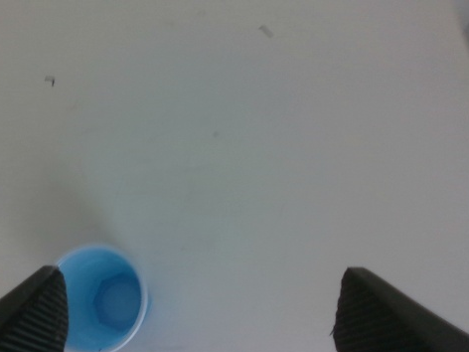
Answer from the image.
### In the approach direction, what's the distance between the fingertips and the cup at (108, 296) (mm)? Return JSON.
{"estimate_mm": 205}

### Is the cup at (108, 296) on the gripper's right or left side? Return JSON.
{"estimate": "left"}

